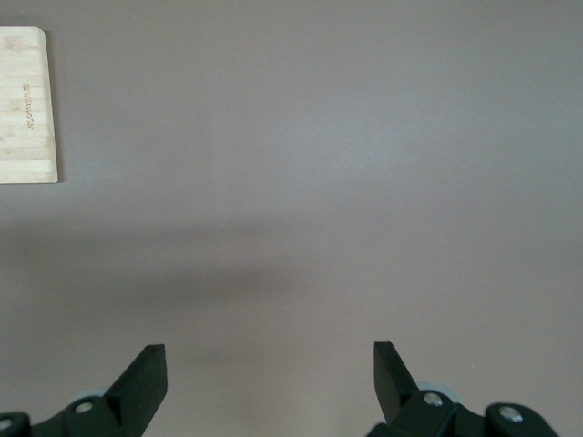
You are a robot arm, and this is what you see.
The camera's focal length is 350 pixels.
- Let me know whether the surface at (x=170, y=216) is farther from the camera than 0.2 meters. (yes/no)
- yes
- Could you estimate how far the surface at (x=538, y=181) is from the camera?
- 0.577 meters
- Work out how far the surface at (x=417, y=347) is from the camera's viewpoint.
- 0.607 meters
